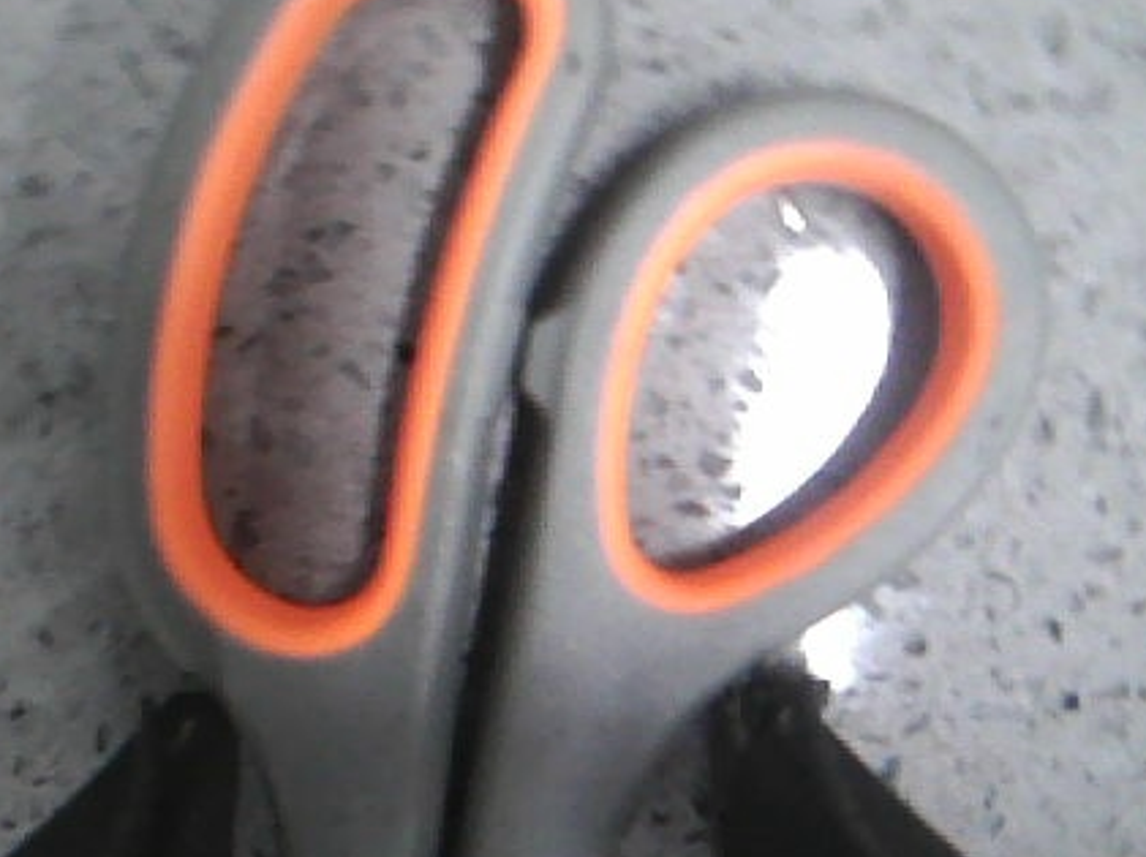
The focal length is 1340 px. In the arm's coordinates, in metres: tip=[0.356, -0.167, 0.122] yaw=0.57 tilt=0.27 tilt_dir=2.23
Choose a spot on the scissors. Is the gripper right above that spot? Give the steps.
Scissors: pixel (455, 735)
Going straight down, the gripper lands at: (486, 805)
Gap right in the image: about -0.003 m
Gap up in the image: about 0.007 m
Image right, in the arm's axes = (cos(yaw), sin(yaw)) = (cos(0.57), sin(0.57)) = (0.842, 0.540)
Image up, in the arm's axes = (-sin(yaw), cos(yaw)) = (-0.540, 0.842)
Move = gap right * image right + gap up * image up = -0.003 * (0.842, 0.540) + 0.007 * (-0.540, 0.842) = (-0.006, 0.004) m
Goal = tip + move = (0.356, -0.167) + (-0.006, 0.004) = (0.350, -0.163) m
Length of the move = sqrt((-0.006)^2 + 0.004^2) = 0.007 m
Lined up (within 0.02 m)? 0.007 < 0.02, so yes
